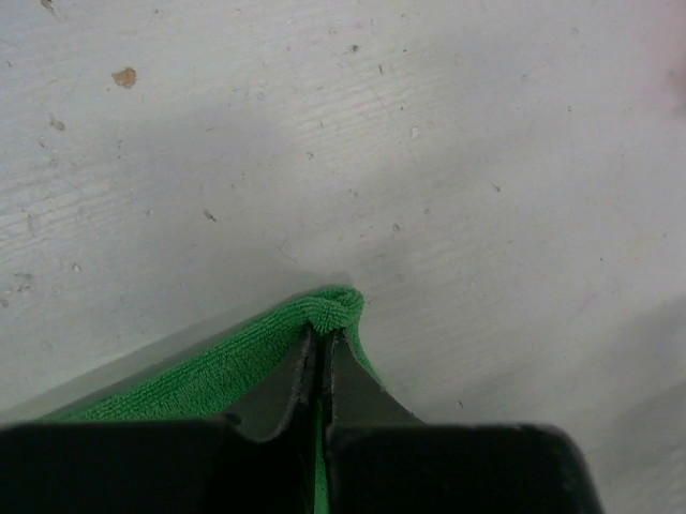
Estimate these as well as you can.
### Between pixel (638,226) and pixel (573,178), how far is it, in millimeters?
About 43 millimetres

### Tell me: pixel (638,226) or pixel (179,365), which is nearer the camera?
Pixel (179,365)

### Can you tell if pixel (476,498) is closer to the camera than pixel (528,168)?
Yes

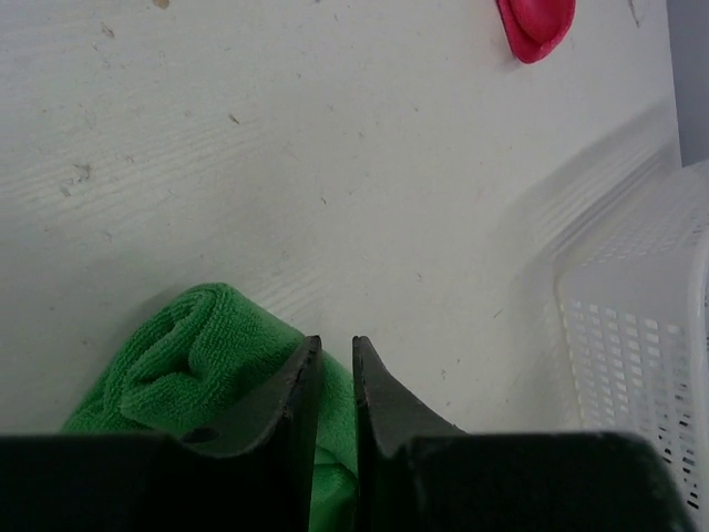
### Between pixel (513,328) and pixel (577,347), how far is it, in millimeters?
About 76 millimetres

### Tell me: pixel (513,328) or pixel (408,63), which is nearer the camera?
Pixel (408,63)

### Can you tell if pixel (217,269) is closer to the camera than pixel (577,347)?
Yes

